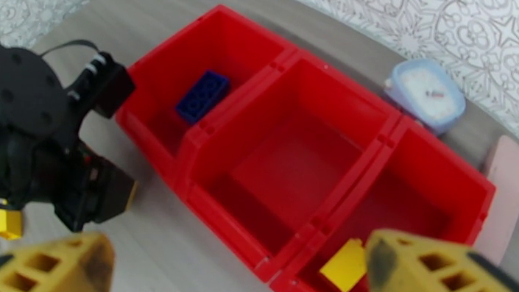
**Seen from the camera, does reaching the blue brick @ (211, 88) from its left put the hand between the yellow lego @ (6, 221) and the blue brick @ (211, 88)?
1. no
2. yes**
2

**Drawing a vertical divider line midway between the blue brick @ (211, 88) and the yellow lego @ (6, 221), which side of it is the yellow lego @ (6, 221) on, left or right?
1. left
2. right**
1

